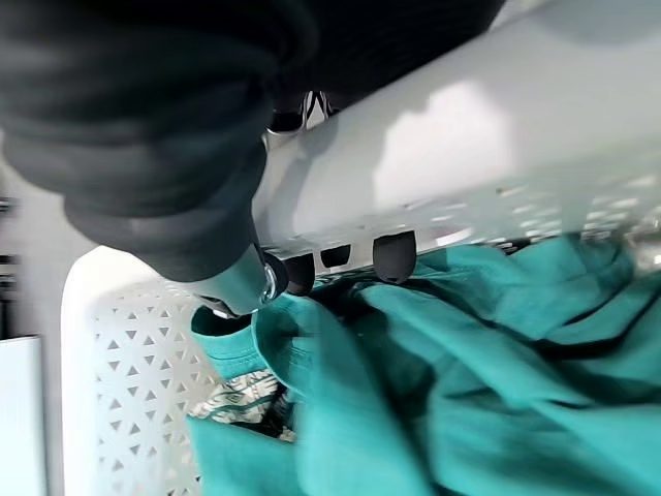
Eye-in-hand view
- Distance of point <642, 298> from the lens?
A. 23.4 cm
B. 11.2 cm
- B
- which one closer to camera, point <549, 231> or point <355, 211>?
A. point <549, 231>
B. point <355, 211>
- B
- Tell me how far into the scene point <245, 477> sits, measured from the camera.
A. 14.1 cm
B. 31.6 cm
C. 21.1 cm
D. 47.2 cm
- A
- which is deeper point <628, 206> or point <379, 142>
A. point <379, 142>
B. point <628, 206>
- B
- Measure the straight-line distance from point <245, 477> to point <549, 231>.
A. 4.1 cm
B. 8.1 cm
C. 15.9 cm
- C
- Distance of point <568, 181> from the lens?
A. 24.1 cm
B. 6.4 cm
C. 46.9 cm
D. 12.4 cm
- B
